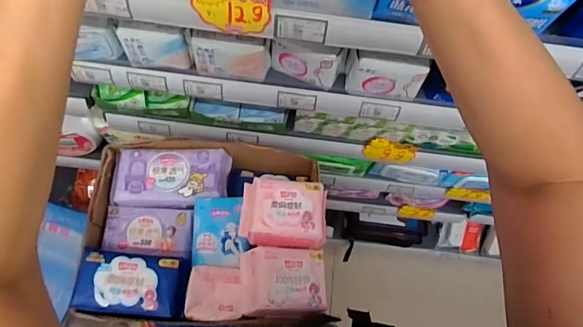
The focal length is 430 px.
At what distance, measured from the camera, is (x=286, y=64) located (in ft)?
2.228

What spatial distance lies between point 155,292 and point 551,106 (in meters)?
0.547

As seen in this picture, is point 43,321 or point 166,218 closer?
point 43,321

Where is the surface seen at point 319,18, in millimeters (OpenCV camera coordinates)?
(35, -179, 530)

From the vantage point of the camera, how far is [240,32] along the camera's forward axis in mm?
556

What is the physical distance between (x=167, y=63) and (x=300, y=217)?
1.042 feet

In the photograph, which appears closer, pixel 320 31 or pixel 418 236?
pixel 320 31

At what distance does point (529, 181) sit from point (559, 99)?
0.189 feet

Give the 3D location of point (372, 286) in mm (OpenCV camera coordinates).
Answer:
(275, 419, 1462)

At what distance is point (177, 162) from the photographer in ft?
2.446

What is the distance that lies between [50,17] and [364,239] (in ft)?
4.365

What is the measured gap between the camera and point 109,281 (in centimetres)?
61.9

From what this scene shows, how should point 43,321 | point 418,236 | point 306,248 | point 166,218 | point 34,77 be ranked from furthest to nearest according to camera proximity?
1. point 418,236
2. point 166,218
3. point 306,248
4. point 43,321
5. point 34,77

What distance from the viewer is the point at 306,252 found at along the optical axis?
2.040 feet

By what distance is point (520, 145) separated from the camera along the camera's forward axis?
0.920ft

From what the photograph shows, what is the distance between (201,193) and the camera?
0.734m

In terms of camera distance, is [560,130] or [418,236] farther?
[418,236]

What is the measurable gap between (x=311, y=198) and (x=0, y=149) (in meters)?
0.457

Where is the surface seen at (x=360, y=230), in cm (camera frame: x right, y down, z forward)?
(23.2, 22.5, 144.0)

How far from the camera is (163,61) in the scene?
0.668m

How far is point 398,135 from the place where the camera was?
83.0cm

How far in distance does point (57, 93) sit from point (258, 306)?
42.1 centimetres

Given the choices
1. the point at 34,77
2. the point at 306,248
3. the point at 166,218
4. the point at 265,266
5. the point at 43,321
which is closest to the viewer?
the point at 34,77
